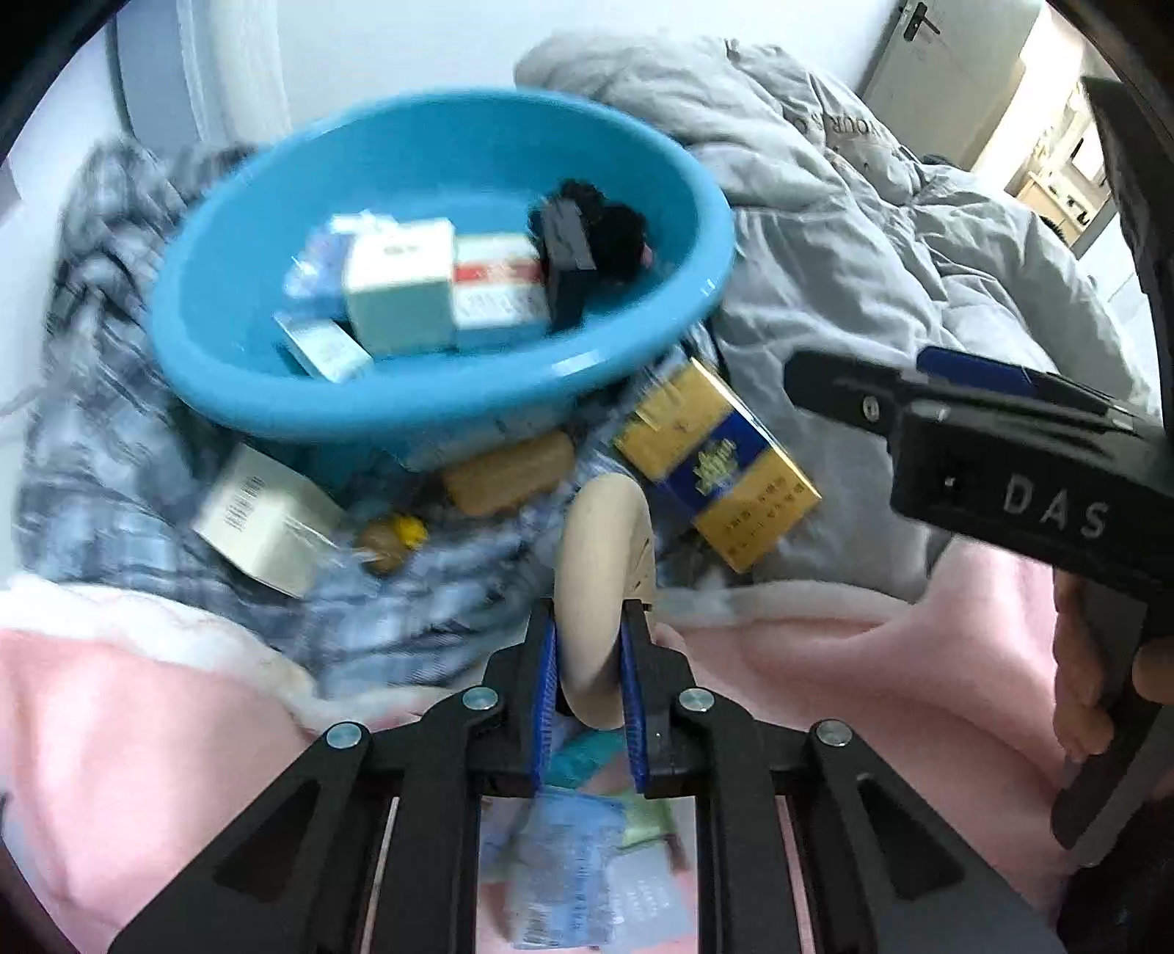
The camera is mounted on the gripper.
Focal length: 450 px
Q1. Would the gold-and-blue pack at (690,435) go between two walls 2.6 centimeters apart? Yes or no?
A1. No

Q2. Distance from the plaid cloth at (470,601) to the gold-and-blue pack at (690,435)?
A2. 12.3 centimeters

